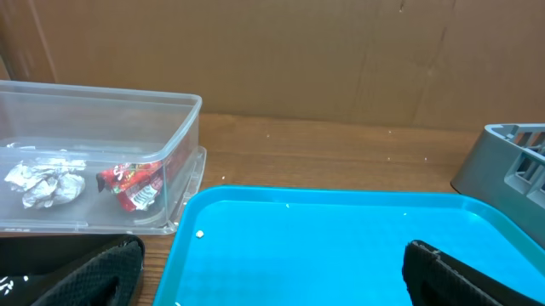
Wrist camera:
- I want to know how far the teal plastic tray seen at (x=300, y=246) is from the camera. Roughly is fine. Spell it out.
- twelve inches
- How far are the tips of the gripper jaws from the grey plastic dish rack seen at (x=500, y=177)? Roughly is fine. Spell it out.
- sixteen inches
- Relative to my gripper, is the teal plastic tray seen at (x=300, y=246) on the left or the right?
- right
